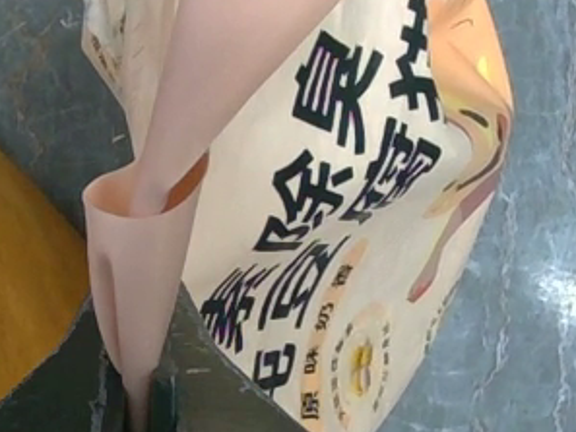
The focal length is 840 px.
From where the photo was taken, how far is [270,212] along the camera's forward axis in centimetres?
15.5

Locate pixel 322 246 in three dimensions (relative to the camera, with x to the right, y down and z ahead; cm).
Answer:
(0.7, 0.7, 18.7)

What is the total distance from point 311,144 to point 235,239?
0.02 metres

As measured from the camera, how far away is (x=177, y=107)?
0.09m

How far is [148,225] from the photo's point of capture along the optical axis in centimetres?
9.1

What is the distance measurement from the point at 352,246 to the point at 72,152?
0.23m

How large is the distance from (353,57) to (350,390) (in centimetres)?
11.0

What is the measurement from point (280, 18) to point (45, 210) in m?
0.26

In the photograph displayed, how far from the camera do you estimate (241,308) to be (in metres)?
0.17

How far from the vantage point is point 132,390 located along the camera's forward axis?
0.10 metres

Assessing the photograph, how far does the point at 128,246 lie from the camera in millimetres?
92

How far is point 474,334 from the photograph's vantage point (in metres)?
0.38

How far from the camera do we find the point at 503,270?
37.3cm

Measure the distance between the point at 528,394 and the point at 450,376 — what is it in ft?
0.10

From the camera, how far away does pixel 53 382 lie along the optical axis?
92 mm

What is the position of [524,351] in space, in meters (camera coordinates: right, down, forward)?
(0.098, 0.057, 0.378)

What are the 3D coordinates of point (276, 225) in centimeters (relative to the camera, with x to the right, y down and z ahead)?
(-0.3, 0.2, 15.9)

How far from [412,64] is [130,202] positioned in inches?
3.83

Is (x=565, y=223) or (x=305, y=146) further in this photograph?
(x=565, y=223)
